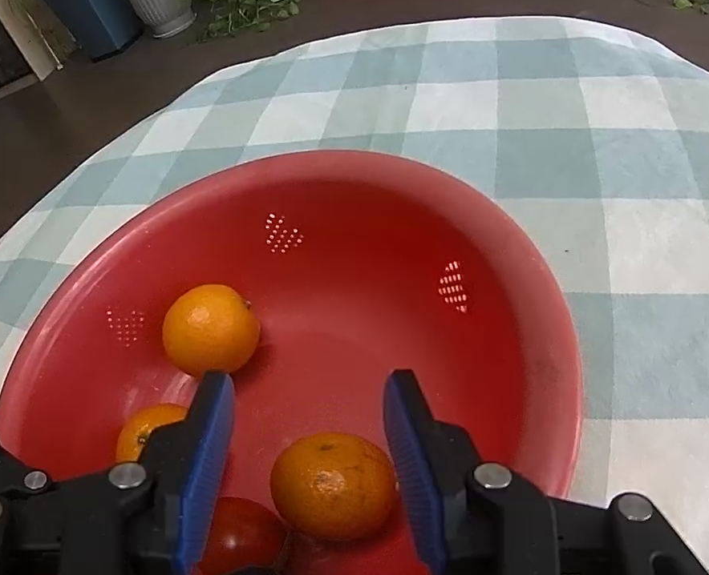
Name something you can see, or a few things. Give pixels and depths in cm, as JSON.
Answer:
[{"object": "red tomato", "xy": [237, 537], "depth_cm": 12.8}, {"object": "red colander bowl", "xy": [529, 265], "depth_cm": 12.8}]

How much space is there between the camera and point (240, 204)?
0.633ft

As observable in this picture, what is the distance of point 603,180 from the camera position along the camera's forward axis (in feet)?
0.678

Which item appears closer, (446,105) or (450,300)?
(450,300)

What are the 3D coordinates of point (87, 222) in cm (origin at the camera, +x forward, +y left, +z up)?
(30.5, 18.5, 4.4)

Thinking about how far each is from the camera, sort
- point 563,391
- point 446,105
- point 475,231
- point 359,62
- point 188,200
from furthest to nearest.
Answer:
point 359,62 > point 446,105 > point 188,200 > point 475,231 > point 563,391

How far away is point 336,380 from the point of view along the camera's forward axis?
192 mm

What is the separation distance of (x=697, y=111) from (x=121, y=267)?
30.9cm

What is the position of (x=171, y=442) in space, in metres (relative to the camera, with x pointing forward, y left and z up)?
(0.095, 0.038, -0.033)

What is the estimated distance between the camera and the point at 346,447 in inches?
5.53

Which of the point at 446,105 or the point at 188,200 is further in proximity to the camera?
the point at 446,105

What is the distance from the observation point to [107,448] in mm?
178

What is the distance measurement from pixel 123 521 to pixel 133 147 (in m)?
0.352

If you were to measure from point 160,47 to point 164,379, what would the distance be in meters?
2.166

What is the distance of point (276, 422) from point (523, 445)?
110 millimetres

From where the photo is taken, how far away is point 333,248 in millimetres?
195

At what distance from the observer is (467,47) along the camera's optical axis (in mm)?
321

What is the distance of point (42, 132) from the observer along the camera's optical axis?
1.781 metres
